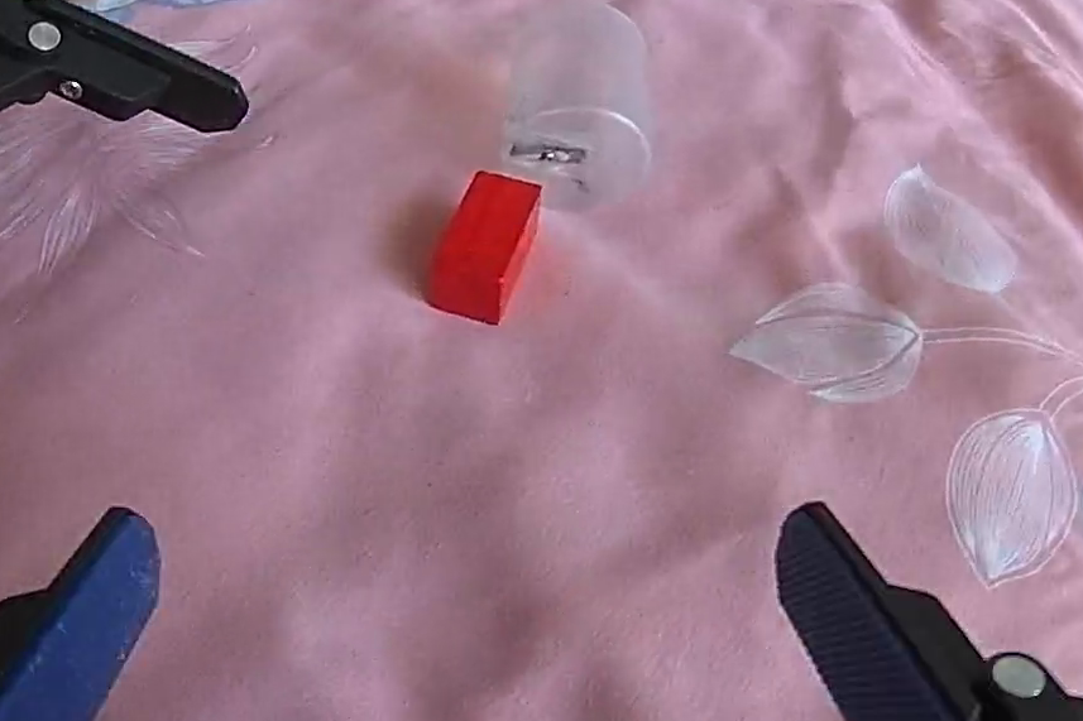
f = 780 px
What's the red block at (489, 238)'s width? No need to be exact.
Side to side, the width of the red block at (489, 238) is about 1 inch.

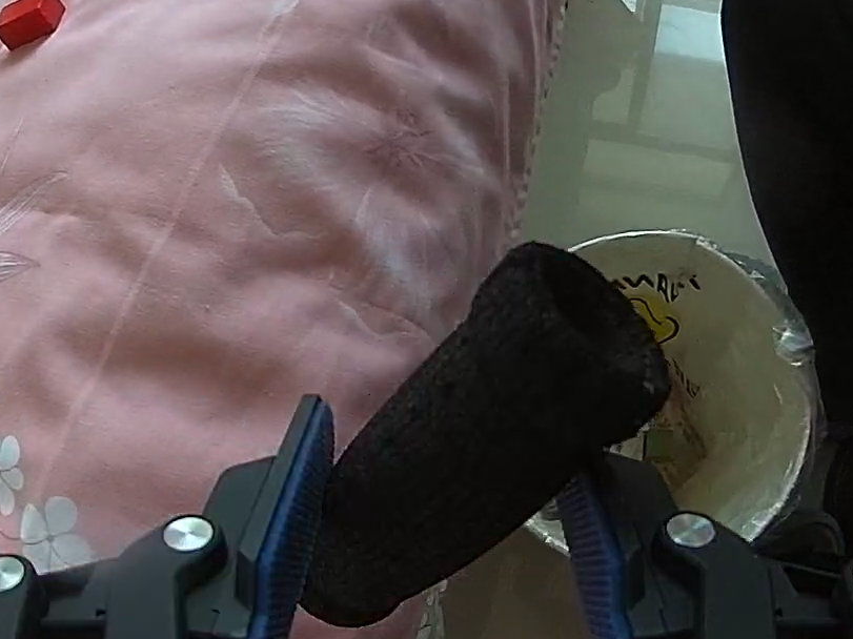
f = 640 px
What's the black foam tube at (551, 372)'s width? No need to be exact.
Side to side, the width of the black foam tube at (551, 372) is about 1 inch.

